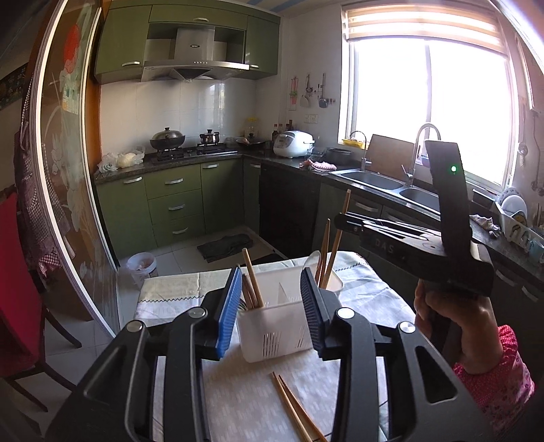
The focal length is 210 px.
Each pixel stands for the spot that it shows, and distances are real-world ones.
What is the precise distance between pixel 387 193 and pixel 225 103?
6.240 ft

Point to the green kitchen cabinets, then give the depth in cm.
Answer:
(173, 204), 157.8 cm

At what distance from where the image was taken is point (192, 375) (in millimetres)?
50

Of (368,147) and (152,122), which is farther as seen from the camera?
(152,122)

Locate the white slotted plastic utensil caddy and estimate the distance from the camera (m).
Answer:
[275,336], 0.262 m

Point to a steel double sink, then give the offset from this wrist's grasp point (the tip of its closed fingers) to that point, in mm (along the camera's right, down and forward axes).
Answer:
(384, 180), offset (725, -303, 1037)

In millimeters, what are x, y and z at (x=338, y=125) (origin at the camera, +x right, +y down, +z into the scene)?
(566, -808, 1551)

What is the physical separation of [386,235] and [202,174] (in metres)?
1.67

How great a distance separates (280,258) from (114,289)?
52.47 inches

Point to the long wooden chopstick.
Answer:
[252, 282]

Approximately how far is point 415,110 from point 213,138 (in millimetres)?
1738

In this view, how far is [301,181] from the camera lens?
1.28 m

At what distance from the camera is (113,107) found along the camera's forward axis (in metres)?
1.31

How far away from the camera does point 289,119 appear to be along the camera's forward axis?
5.945ft

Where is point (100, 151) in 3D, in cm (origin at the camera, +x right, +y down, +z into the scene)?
(-157.0, -66.4, 138.0)

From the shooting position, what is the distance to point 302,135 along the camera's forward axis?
155.2 centimetres

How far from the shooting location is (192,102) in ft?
5.79

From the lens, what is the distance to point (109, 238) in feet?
4.35

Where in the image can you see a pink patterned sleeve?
(496, 381)

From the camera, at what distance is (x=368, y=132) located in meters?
1.45

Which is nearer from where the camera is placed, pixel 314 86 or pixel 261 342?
pixel 261 342

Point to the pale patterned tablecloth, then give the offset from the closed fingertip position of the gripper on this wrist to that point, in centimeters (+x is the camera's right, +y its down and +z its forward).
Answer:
(238,401), offset (-4.7, 23.3, 9.5)

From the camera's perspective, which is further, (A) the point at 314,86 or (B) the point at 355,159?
(A) the point at 314,86
